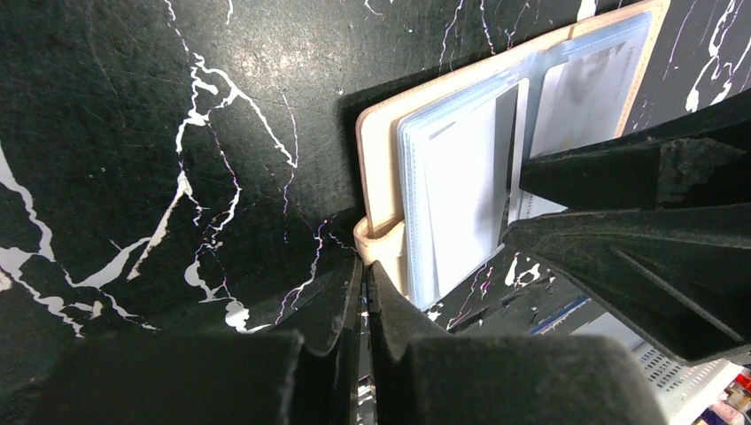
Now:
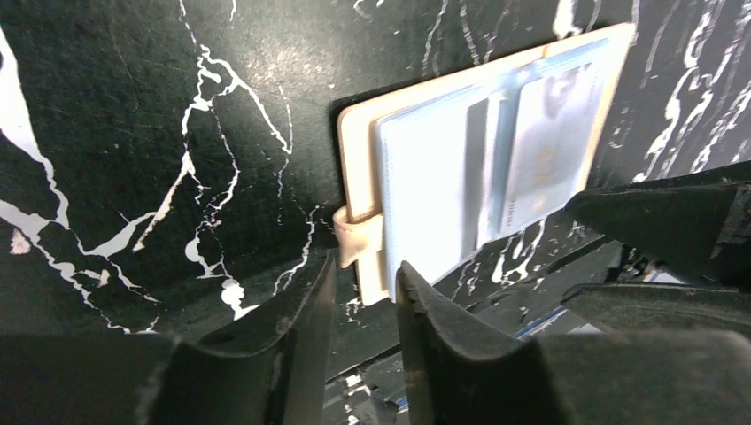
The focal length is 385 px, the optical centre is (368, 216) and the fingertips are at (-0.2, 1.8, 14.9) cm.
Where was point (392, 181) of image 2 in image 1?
[415, 186]
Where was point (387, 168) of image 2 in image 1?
[410, 172]
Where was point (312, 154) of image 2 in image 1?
[319, 166]
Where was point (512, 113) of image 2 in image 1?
[535, 102]
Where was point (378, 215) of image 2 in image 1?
[400, 223]
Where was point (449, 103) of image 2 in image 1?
[474, 96]
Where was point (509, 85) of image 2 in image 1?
[535, 69]
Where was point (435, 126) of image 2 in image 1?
[460, 122]
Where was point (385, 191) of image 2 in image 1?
[408, 197]
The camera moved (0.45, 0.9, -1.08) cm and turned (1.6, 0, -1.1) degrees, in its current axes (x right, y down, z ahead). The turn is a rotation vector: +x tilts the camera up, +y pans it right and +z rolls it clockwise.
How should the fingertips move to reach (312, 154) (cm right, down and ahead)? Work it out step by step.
Same point in image 1: (319, 166)
Lens distortion: small
Corrected for the turn = (319, 166) rotated by (-1.6, 0, 1.1) degrees = (320, 176)
Disparity in y = 176 - 154 = 22 px
Pixels from centre = 176 - 216 = -40 px
Depth = (focal length * move down - pixels from centre * move ahead) / disparity = (385 * 0.9 - (-40) * (-1.08)) / 22 = (346.5 - 43.2) / 22 = 303.3 / 22 = 13.8 cm
Right of the camera = (x - centre x) * depth / focal length = (312 - 368) * 13.8 / 385 = -2.0 cm
Down from the camera = (y - centre y) * depth / focal length = (154 - 216) * 13.8 / 385 = -2.2 cm
From the fingertips = (right, down, depth) - fingertips = (-2.0, -2.2, 13.8) - (-0.2, 1.8, 14.9) = (-1.8, -4.0, -1.1) cm
Between the fingers? no
